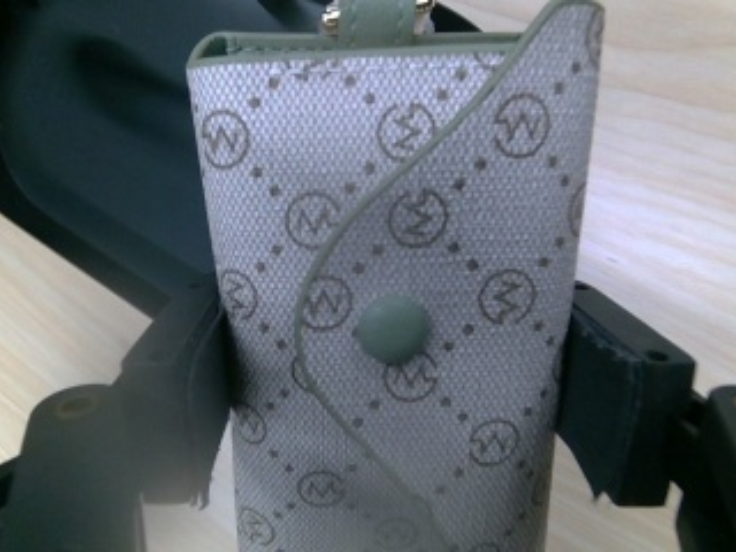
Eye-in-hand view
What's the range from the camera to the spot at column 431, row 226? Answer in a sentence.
It's roughly 7.2 centimeters from the lens.
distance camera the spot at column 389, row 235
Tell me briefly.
Somewhere near 7.2 centimeters.
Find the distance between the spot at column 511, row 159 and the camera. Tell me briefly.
Close to 6.9 centimeters.
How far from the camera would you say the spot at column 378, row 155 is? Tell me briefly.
About 6.9 centimeters.
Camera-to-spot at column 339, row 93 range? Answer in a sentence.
It's about 6.7 centimeters away.
